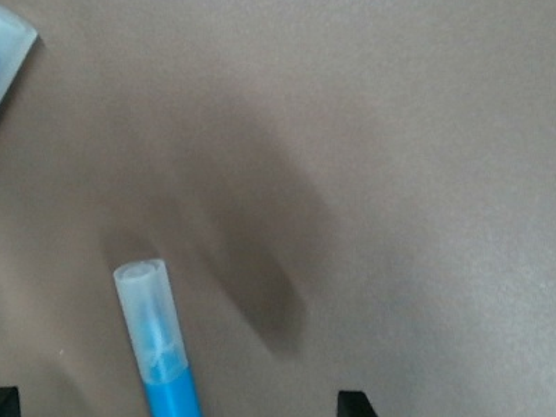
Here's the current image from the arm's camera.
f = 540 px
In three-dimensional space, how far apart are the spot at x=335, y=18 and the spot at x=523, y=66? About 2.0 inches
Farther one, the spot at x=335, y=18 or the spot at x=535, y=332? The spot at x=535, y=332
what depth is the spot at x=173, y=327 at About 6.4 inches
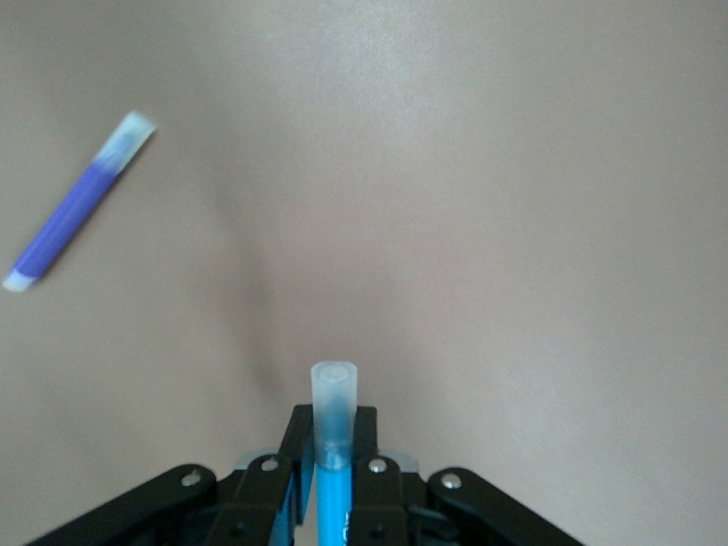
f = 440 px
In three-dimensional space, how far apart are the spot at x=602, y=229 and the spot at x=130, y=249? About 11.8 inches
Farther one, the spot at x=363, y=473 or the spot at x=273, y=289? The spot at x=273, y=289
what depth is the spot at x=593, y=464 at About 12.0 inches
